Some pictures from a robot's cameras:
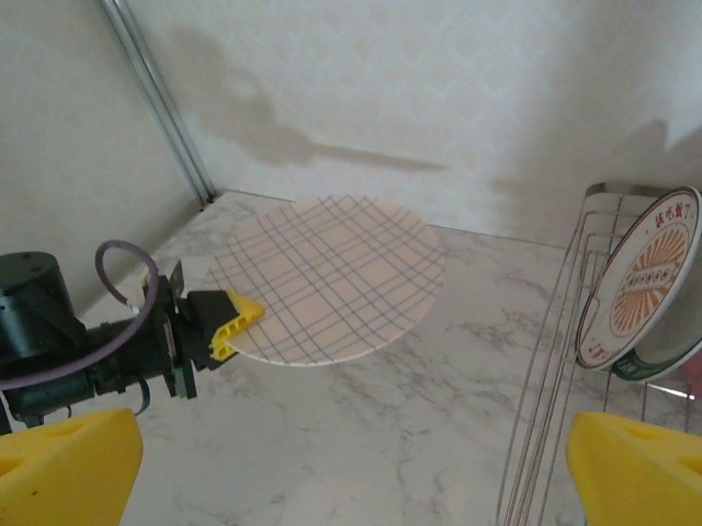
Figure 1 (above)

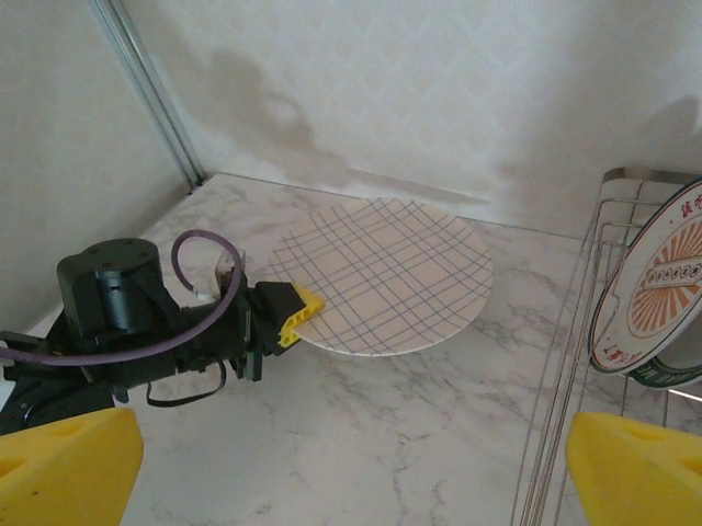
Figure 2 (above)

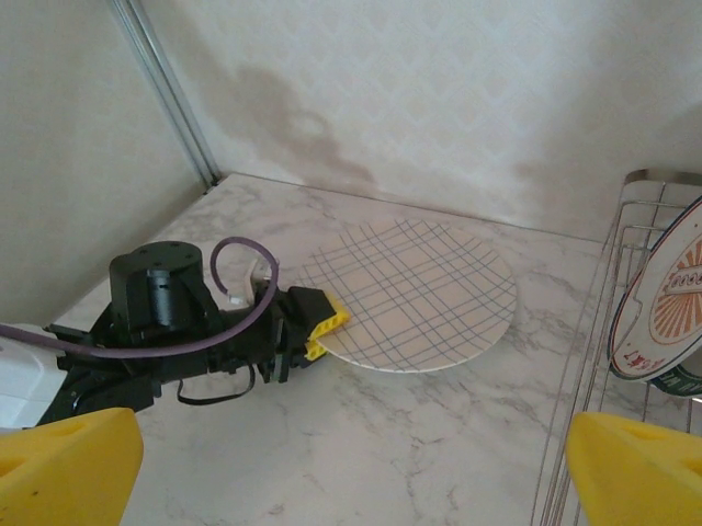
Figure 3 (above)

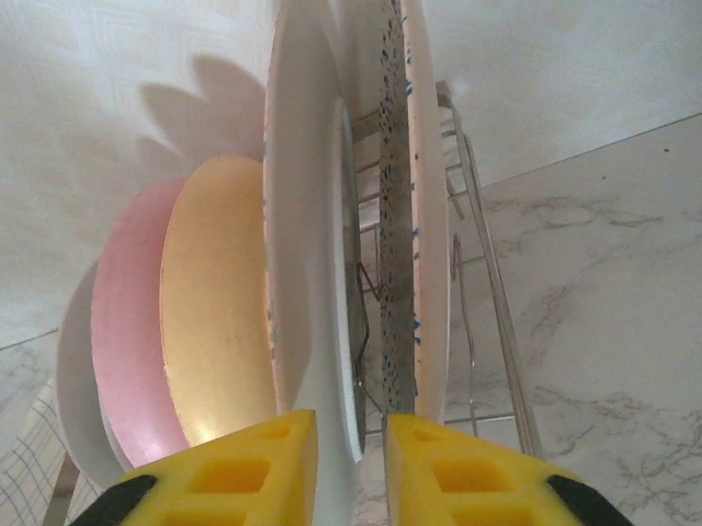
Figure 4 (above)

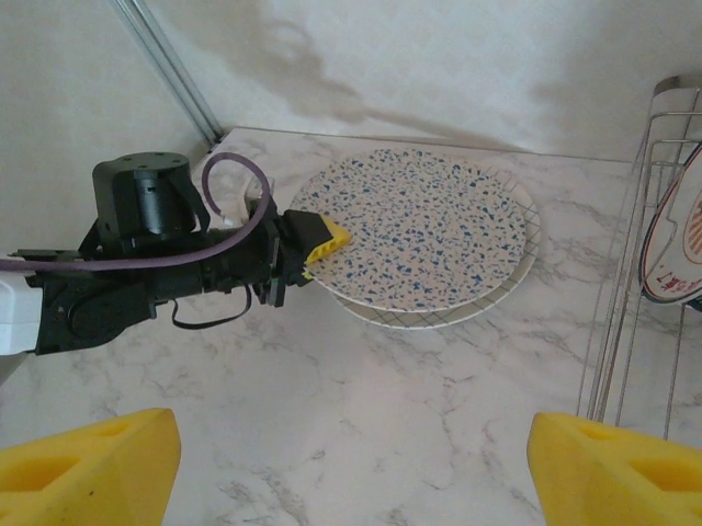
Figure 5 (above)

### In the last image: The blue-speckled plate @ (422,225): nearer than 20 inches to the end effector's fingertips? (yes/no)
yes

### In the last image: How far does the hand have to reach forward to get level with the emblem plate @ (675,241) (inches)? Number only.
11

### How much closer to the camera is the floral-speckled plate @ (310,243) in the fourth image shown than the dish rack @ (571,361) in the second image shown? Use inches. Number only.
12

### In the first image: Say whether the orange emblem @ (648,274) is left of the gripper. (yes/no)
no

